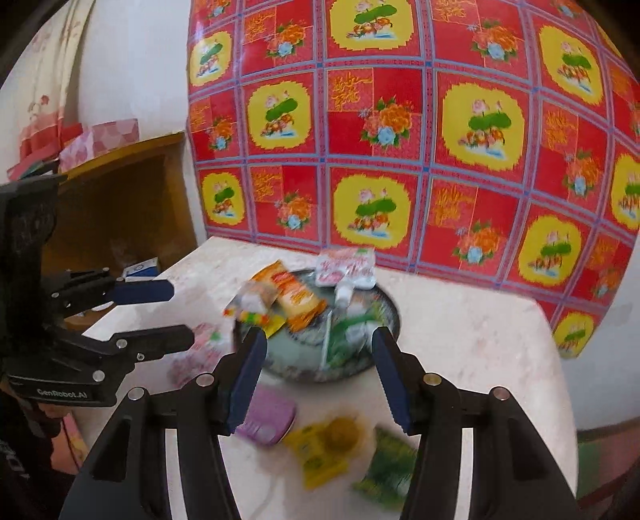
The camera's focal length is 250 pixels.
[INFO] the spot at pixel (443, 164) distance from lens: 26.9 centimeters.
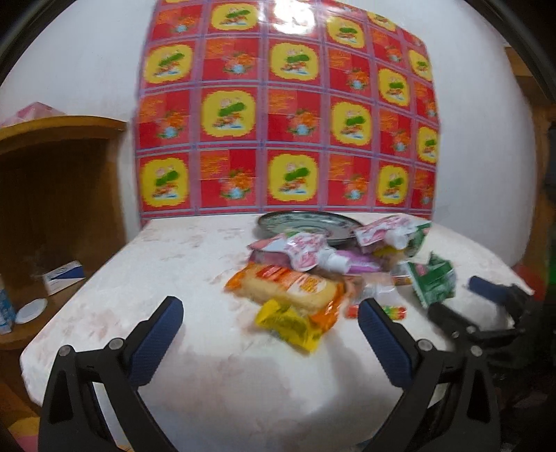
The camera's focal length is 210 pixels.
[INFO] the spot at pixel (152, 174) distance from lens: 41.5 centimeters.
